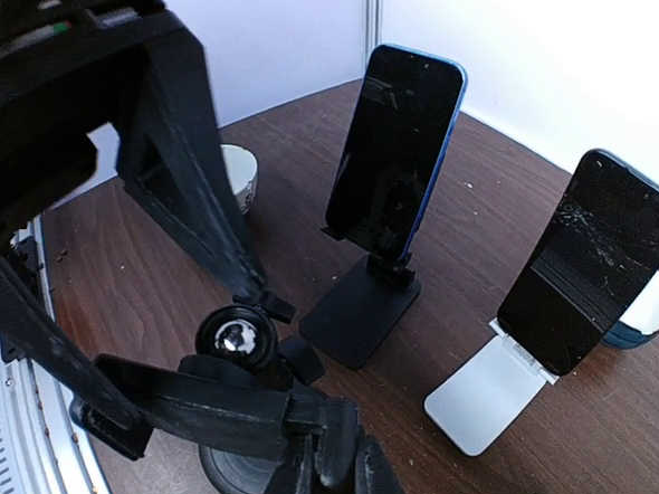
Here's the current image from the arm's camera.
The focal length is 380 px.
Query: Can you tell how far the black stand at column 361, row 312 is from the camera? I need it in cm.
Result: Roughly 34.8 cm from the viewpoint.
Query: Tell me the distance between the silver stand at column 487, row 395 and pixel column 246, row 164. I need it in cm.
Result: Looks like 34.8 cm.
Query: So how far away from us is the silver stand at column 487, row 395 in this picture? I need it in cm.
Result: That's 28.6 cm.
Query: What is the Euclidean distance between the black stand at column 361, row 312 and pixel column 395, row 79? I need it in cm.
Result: Looks like 20.7 cm.
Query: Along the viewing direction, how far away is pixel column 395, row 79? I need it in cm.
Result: The depth is 23.1 cm.
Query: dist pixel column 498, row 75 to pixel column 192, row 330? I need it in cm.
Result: Looks like 60.8 cm.
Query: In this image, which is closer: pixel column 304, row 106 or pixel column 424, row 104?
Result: I'd say pixel column 424, row 104.
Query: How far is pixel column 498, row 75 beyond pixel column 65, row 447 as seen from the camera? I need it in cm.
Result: 31.2 cm more distance.
